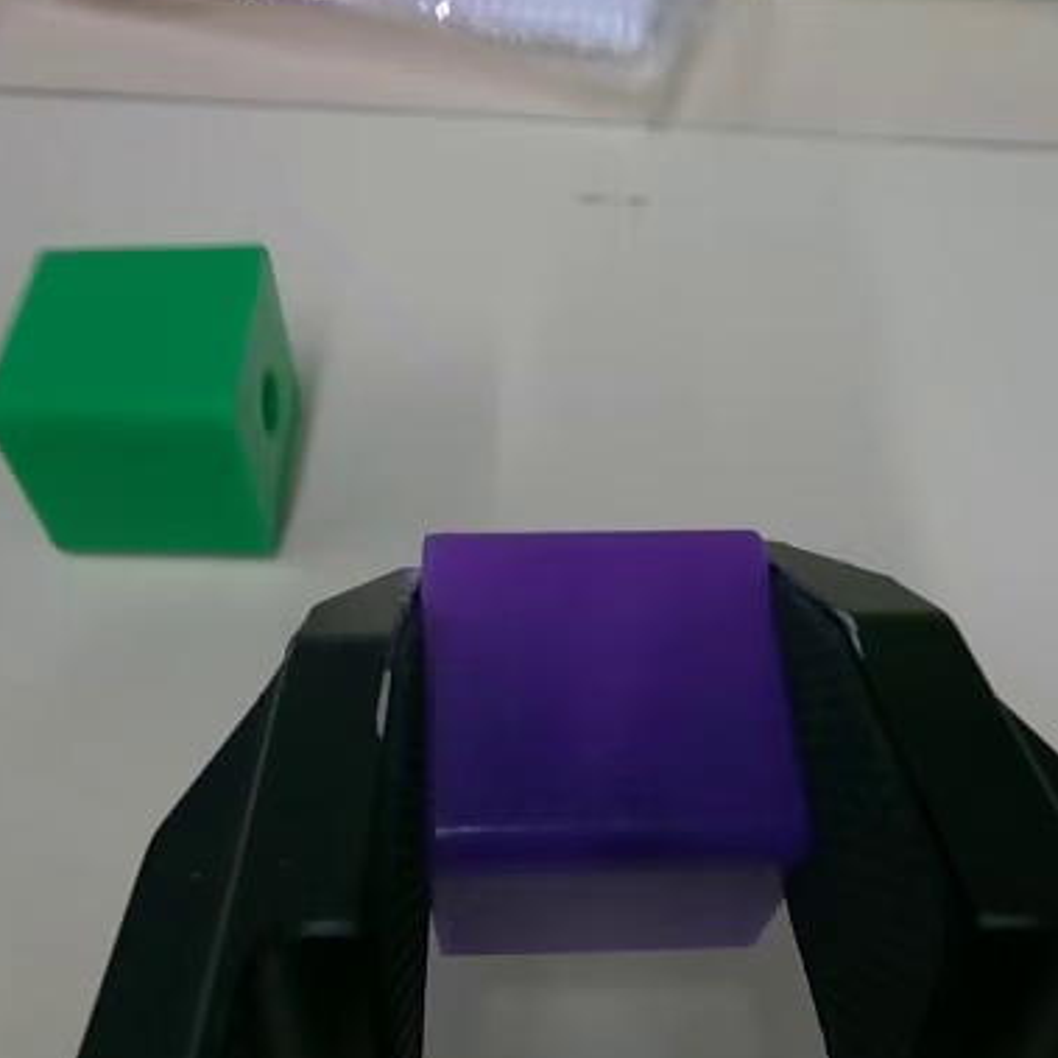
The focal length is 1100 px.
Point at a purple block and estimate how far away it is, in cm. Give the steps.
Pixel: (609, 685)
Endpoints: (428, 747), (797, 734)
Span in pixels = sqrt((797 - 428)^2 + (747 - 734)^2) = 369 px
True span: about 2.7 cm
Distance from the camera = focal length * true span / span in pixels = 1100 * 2.7 / 369 = 8.0 cm
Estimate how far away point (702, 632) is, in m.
0.084
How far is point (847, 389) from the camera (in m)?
0.162
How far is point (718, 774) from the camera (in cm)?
7.9
